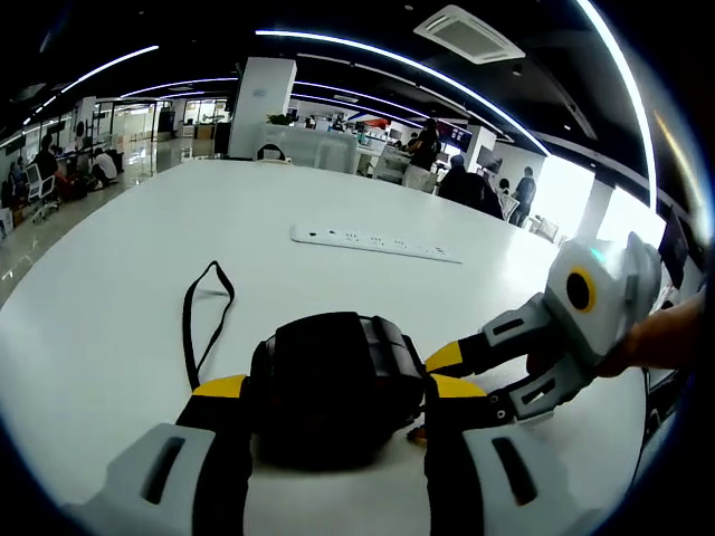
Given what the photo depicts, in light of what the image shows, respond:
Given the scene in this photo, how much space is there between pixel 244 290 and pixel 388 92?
22.018ft

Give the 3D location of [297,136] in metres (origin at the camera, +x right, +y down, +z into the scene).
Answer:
(-0.218, -0.551, 0.838)

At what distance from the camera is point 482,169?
349.8cm

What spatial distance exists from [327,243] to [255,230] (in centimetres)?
10.8

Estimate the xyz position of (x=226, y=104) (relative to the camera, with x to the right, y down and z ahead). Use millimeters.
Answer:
(-2811, -3760, 3764)

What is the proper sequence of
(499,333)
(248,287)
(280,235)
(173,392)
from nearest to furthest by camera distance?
(173,392) → (499,333) → (248,287) → (280,235)

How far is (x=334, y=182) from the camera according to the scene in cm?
66.9

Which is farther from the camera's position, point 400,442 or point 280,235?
point 280,235

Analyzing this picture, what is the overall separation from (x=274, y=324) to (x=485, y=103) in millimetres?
5447

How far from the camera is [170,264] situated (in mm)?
209

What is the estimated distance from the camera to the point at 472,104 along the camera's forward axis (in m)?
3.96

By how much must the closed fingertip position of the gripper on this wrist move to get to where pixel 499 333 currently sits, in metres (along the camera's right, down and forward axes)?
(0.108, -0.012, 0.030)

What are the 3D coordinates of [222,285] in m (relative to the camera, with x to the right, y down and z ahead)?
(-0.126, 0.014, 0.208)

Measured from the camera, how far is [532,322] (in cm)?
13.3

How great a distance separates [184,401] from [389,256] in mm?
307

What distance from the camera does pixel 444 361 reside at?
153 mm

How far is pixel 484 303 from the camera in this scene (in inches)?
11.70

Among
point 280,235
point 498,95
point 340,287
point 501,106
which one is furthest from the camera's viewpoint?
point 501,106

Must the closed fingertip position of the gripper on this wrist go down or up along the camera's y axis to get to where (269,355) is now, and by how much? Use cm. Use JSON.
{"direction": "up", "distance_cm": 2.3}

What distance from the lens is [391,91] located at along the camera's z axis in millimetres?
4720

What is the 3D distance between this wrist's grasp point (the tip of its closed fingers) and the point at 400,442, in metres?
0.06

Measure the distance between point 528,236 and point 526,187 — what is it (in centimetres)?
326.0

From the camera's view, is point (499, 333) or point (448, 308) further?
point (448, 308)

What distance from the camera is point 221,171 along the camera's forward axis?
57.1cm

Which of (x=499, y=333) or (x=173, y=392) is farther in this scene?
(x=499, y=333)

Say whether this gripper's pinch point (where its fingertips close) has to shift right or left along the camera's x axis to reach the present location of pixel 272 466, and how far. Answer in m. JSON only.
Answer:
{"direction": "left", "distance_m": 0.049}

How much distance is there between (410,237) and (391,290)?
0.19 m
